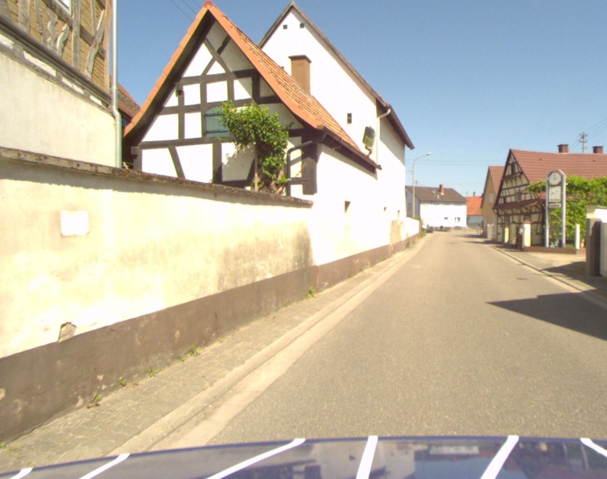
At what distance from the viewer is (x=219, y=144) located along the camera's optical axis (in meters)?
9.43

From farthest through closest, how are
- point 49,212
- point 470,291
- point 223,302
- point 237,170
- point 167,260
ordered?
point 237,170 > point 470,291 > point 223,302 > point 167,260 > point 49,212

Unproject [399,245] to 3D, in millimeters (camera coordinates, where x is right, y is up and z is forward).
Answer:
(4966, -315, 20346)

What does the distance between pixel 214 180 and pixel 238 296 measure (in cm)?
425

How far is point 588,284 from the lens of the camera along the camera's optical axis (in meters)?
8.78

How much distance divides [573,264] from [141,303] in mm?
13404

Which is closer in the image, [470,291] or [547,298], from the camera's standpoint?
[547,298]

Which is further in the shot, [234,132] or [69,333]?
[234,132]

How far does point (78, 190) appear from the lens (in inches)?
140

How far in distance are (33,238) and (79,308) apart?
0.66 metres

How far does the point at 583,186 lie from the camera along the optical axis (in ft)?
68.1

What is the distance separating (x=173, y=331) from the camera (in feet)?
15.3

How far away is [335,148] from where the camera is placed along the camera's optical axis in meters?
10.0

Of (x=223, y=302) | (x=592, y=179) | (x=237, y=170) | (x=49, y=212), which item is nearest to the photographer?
(x=49, y=212)

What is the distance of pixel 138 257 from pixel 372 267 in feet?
33.7

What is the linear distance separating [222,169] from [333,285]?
3555mm

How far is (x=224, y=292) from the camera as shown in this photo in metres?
5.60

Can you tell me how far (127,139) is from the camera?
10168mm

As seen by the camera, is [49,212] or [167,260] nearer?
[49,212]

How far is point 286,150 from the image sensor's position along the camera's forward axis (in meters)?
8.88

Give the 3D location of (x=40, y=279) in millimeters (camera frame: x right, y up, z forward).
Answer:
(-1819, -279, 3343)

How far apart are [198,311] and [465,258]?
40.4 ft

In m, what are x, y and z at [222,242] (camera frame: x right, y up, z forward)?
(-0.98, -0.03, 5.62)
